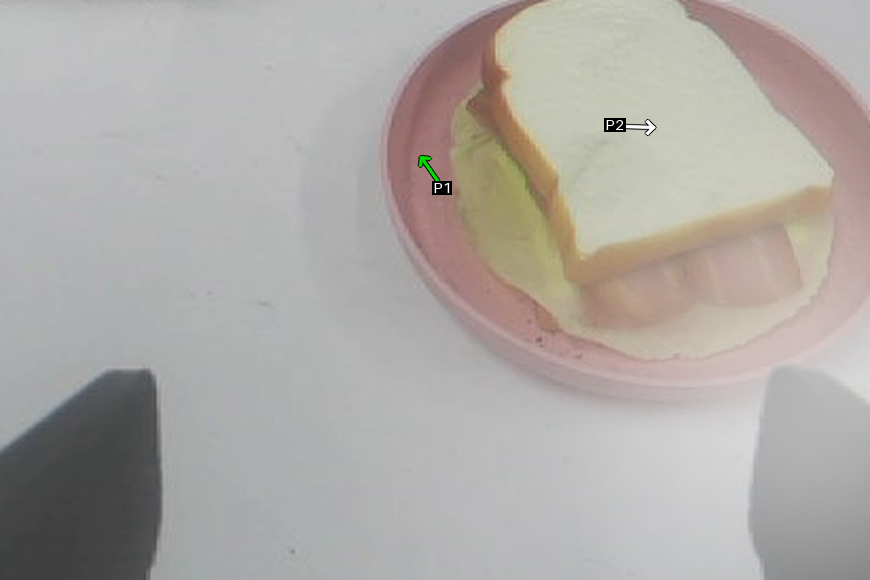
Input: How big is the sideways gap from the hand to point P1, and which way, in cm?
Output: Left by 1.0 centimetres.
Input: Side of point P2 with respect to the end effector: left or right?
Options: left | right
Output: right
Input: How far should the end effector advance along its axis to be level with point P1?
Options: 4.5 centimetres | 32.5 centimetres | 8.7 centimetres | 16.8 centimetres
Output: 32.5 centimetres
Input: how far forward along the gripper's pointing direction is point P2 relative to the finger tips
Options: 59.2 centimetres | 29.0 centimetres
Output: 29.0 centimetres
